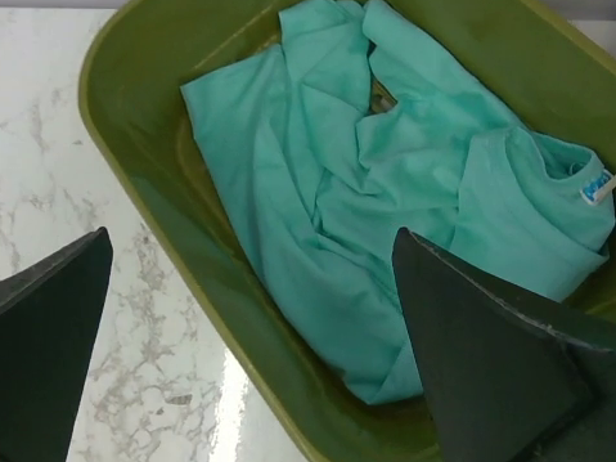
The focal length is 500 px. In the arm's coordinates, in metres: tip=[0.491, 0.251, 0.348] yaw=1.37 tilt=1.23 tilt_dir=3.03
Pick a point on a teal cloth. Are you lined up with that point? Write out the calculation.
Teal cloth: at (319, 179)
Spot straight below the gripper: (342, 315)
Gap right in the image ≈ -0.013 m
Gap up in the image ≈ 0.117 m
Image right, in the arm's axes = (cos(yaw), sin(yaw)) = (cos(1.37), sin(1.37)) = (0.199, 0.980)
Image up, in the arm's axes = (-sin(yaw), cos(yaw)) = (-0.980, 0.199)
Move = gap right · image right + gap up · image up = -0.013 · (0.199, 0.980) + 0.117 · (-0.980, 0.199) = (-0.117, 0.011) m
Goal = tip + move = (0.491, 0.251) + (-0.117, 0.011) = (0.374, 0.262) m
Length of the move = √((-0.117)² + 0.011²) = 0.118 m
Lined up (within 0.02 m)? 0.118 ≥ 0.02, so no
